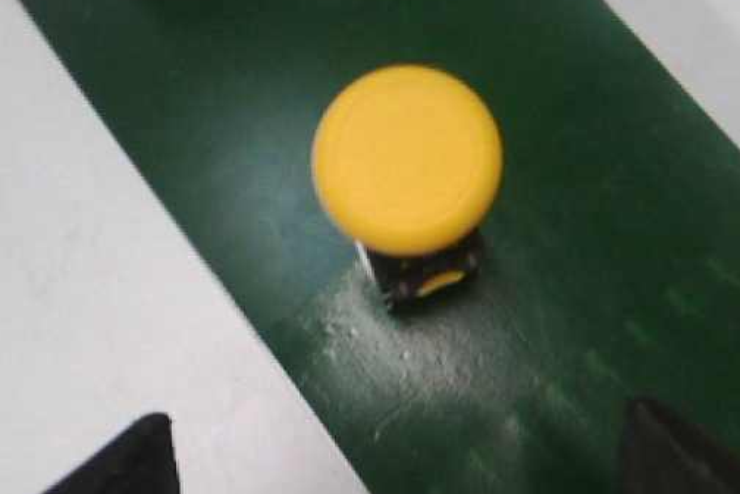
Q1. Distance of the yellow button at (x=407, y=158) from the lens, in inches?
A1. 5.3

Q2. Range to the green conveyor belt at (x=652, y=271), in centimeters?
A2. 21.1

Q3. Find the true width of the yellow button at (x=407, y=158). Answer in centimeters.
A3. 3.6

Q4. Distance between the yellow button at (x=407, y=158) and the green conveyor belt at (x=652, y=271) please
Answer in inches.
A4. 4.2

